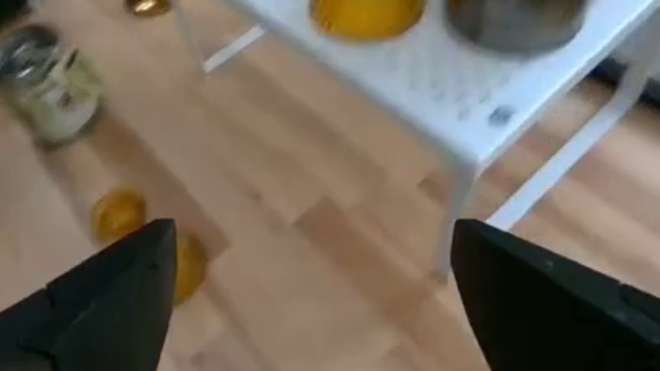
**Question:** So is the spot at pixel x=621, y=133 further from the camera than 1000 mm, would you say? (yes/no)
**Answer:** no

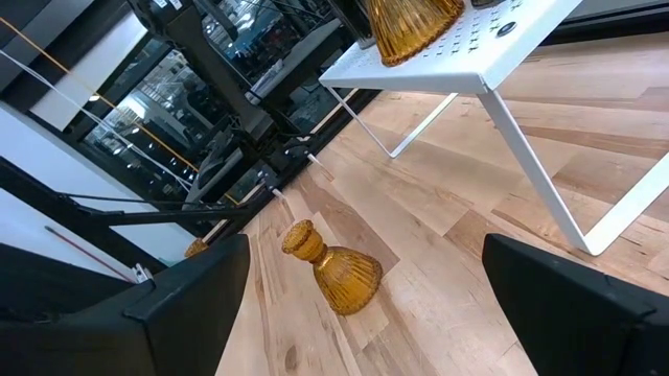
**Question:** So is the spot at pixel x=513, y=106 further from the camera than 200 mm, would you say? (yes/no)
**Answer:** yes

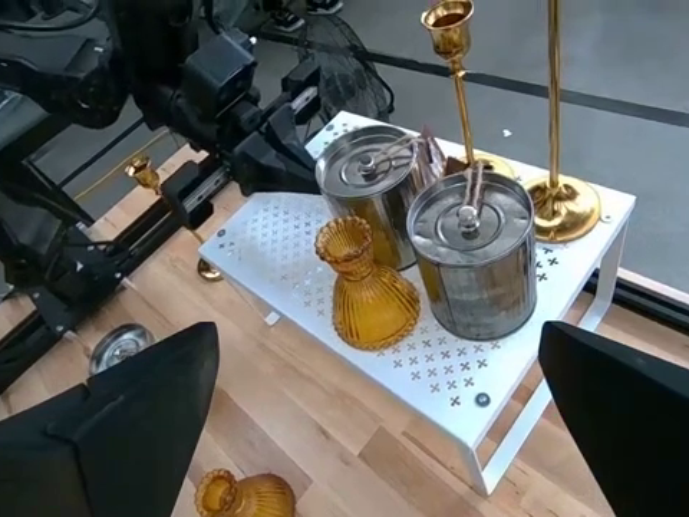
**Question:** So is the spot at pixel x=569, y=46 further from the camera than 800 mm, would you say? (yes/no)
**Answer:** yes

